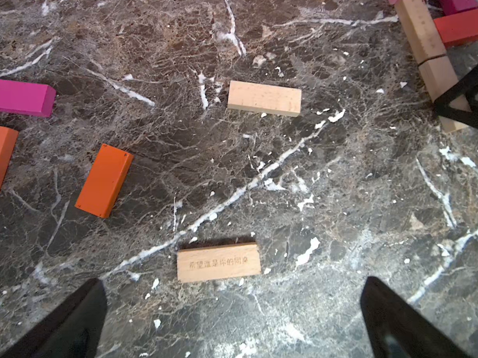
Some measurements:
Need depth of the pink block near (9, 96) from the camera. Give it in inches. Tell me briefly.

Seen from the camera, the pink block near (9, 96) lies at a depth of 10.4 in.

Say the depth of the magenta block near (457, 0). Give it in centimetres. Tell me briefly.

The magenta block near (457, 0) is at a depth of 30.3 cm.

